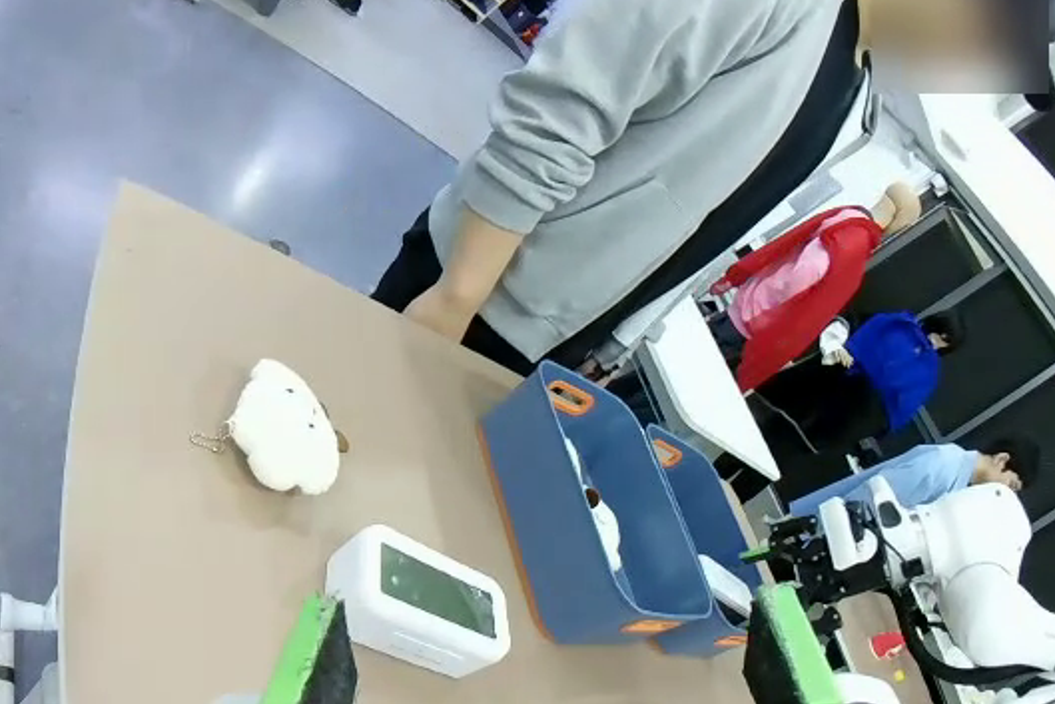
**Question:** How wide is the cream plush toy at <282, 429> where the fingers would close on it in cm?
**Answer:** 9.0 centimetres

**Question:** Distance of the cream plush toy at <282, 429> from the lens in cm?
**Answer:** 46.3 centimetres

